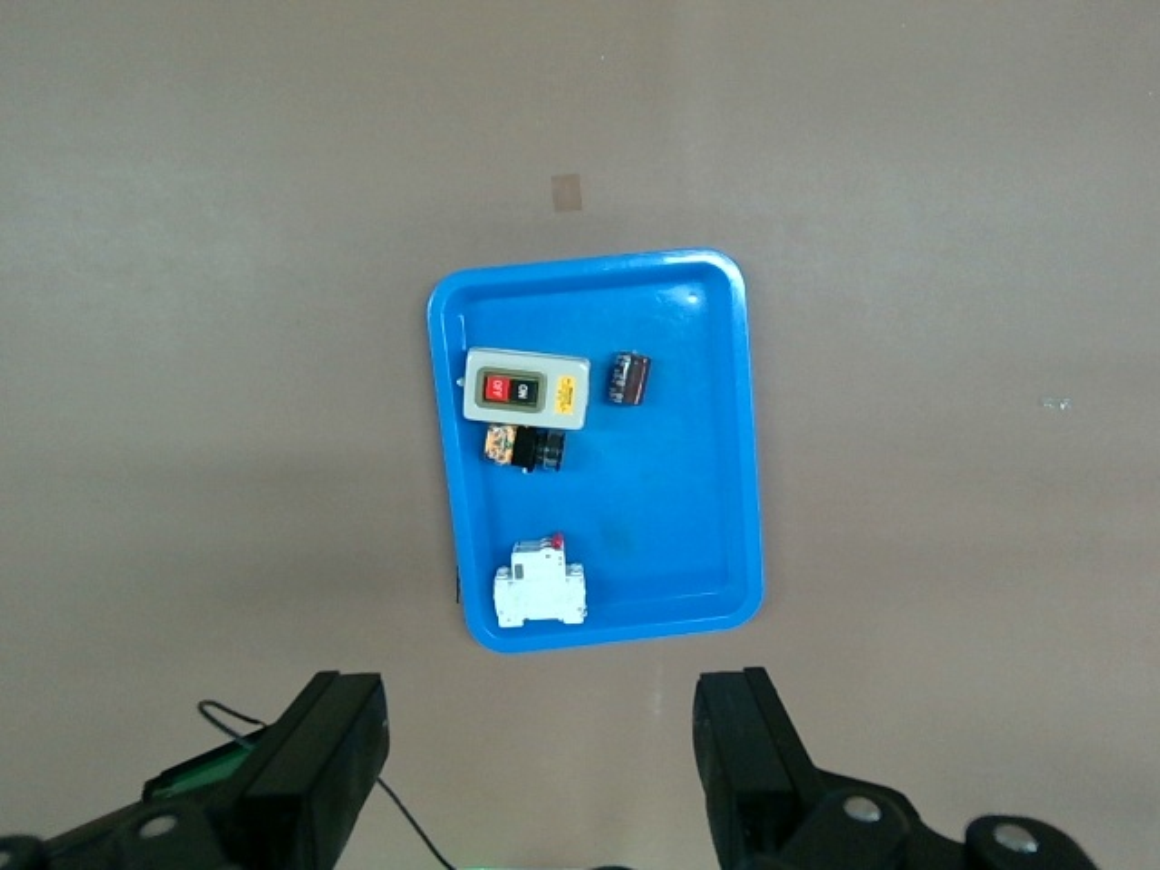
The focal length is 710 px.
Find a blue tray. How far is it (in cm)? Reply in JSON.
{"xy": [655, 506], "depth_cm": 63.3}
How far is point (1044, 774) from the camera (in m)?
0.69
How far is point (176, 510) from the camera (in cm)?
61.9
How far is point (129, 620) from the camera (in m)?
0.63
